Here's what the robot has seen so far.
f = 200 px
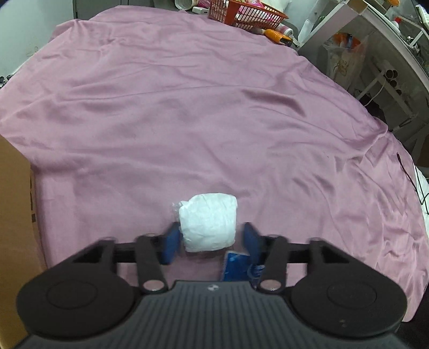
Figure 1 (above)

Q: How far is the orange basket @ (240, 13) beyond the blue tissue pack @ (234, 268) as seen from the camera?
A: 21.4 cm
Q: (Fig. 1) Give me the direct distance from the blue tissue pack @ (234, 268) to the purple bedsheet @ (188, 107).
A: 17.2 cm
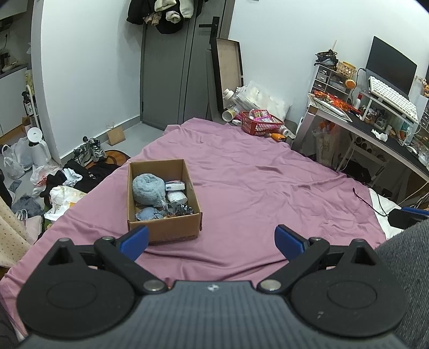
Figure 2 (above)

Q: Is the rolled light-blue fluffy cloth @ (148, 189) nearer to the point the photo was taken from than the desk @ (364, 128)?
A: Yes
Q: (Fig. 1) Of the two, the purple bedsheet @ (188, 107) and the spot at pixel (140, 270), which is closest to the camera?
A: The spot at pixel (140, 270)
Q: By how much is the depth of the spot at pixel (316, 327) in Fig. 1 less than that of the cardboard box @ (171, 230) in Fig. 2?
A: 38.2 cm
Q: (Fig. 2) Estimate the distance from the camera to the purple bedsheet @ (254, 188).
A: 62.6 cm
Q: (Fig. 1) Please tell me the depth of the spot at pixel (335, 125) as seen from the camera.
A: 27.6 cm
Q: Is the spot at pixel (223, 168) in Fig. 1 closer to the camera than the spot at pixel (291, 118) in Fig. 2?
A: Yes
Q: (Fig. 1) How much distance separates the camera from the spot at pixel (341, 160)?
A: 22.2 cm
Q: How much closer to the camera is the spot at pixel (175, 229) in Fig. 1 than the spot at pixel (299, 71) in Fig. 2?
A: 91.8 cm
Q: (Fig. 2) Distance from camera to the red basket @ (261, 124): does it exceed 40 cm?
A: Yes
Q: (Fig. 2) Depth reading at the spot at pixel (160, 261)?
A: 42.0 cm
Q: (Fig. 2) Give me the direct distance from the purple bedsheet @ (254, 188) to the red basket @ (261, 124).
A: 40.7 cm
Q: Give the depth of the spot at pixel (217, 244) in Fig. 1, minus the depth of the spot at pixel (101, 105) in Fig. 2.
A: -120.5 cm
